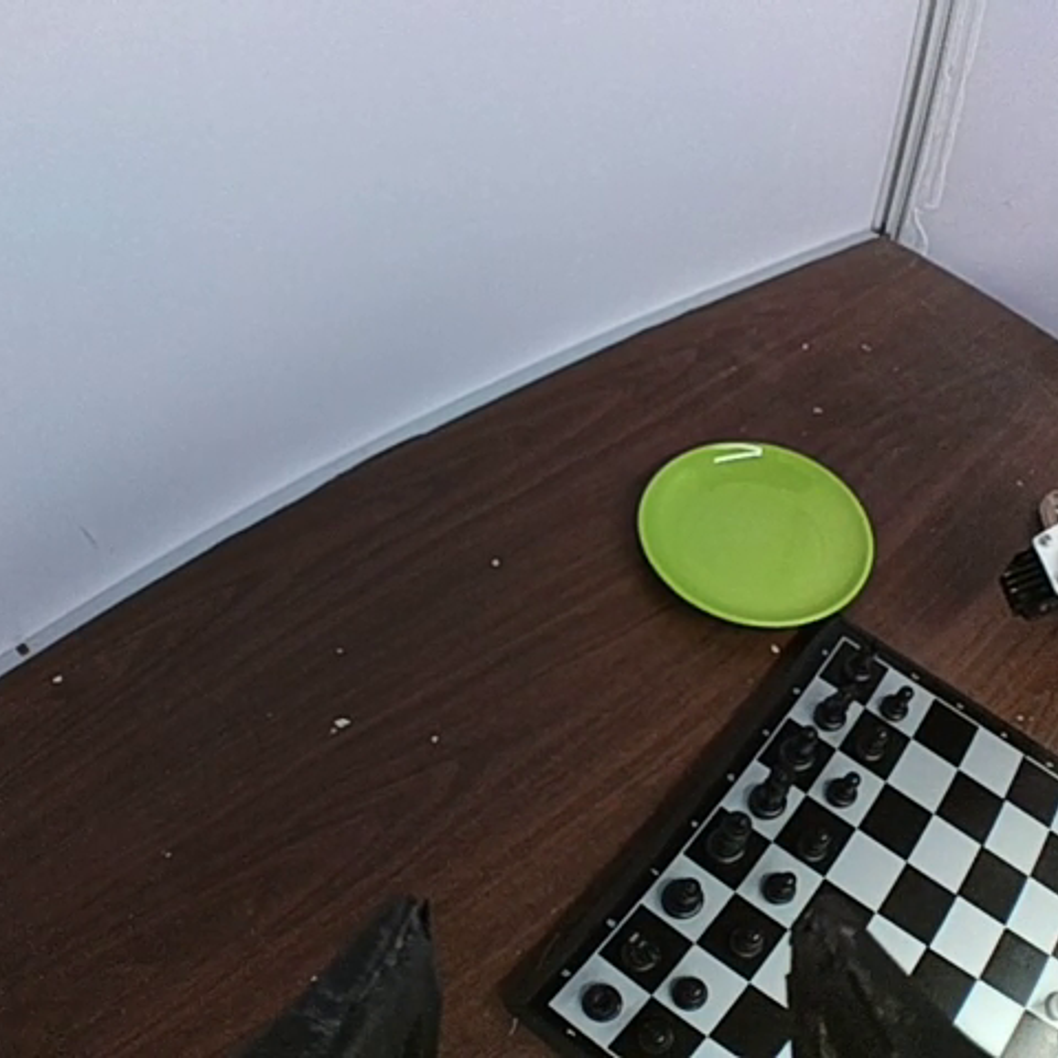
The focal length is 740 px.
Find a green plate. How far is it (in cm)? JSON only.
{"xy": [750, 527], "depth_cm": 47.5}
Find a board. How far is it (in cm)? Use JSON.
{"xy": [970, 858], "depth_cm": 32.7}
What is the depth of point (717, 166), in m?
0.590
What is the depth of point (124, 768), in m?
0.361
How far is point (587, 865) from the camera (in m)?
0.345
